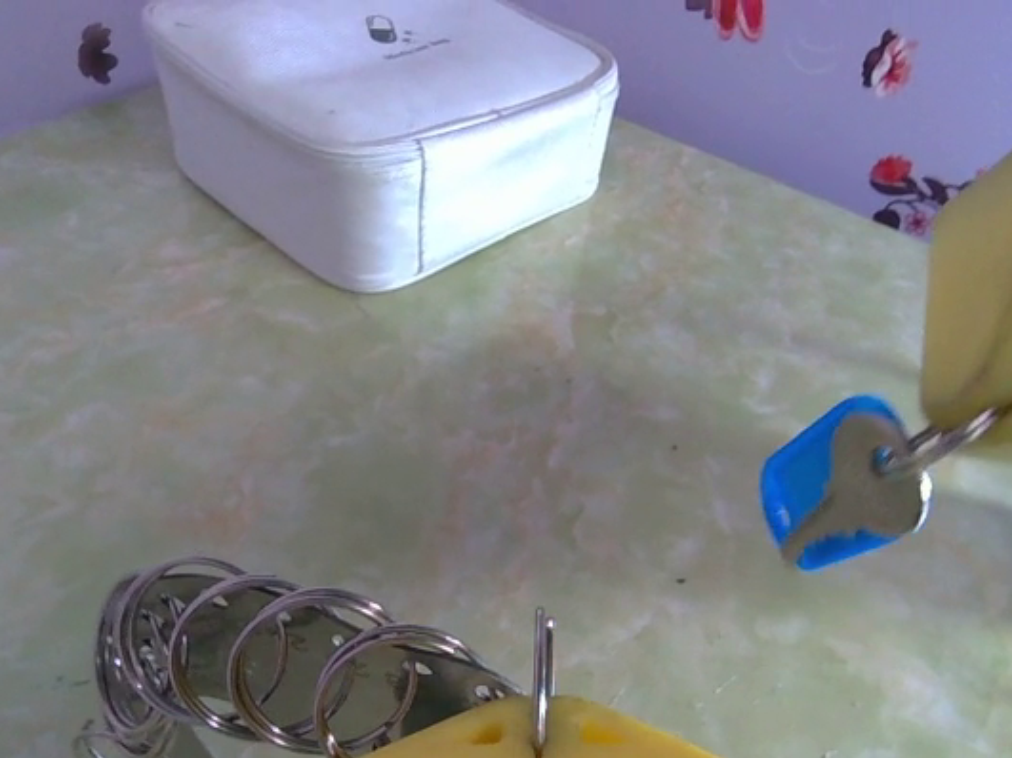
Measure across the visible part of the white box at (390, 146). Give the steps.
Actual size ≈ 29.0 cm
Edge pixels: (174, 146), (605, 146)
Size in the image = 605 − 174 = 431 px
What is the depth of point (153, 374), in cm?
38.6
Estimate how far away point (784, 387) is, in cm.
45.2
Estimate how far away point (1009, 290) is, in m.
0.09
